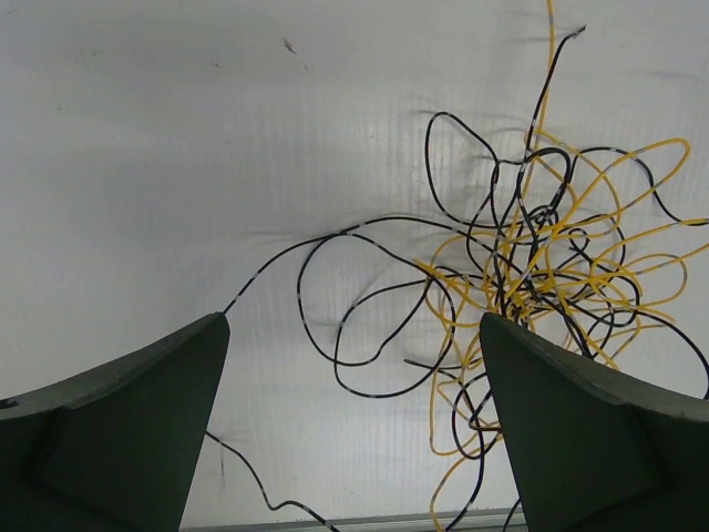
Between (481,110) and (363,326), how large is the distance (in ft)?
0.407

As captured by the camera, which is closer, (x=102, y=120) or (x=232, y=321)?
(x=102, y=120)

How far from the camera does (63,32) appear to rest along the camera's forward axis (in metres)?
0.182

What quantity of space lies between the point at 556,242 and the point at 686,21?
0.382ft

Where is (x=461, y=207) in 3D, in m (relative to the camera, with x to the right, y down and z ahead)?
(0.053, -0.033, 0.221)

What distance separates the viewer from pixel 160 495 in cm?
9.9

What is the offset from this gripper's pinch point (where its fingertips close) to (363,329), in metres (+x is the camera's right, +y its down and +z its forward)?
(0.005, 0.014, 0.087)

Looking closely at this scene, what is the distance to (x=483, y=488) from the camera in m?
0.280

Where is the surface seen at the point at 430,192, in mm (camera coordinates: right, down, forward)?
(37, -40, 217)

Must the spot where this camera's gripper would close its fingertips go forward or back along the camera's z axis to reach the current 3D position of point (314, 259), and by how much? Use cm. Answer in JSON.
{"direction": "forward", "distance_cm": 7.3}

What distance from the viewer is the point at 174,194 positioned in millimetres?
206

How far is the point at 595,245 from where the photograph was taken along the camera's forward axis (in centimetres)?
23.4

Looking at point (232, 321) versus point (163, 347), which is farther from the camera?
point (232, 321)

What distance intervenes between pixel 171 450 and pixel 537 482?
8.9 centimetres

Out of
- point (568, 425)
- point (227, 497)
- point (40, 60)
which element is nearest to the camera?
point (568, 425)

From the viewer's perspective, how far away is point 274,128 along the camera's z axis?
0.201 meters

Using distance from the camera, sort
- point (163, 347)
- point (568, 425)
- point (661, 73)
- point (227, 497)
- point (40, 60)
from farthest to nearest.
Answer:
1. point (227, 497)
2. point (661, 73)
3. point (40, 60)
4. point (163, 347)
5. point (568, 425)

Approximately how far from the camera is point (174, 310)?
224 millimetres

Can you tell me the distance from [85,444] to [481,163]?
0.646ft

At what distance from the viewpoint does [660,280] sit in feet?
0.803

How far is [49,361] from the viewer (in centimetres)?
22.7

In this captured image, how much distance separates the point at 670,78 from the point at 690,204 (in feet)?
0.222

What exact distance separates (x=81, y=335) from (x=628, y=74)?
304 mm

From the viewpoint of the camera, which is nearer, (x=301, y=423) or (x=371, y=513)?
(x=301, y=423)

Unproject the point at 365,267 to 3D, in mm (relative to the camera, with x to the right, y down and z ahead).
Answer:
(4, -3, 226)

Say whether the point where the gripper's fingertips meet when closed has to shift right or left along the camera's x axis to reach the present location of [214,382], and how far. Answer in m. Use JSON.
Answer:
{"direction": "left", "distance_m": 0.043}

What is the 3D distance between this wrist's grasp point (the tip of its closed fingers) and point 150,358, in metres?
0.068
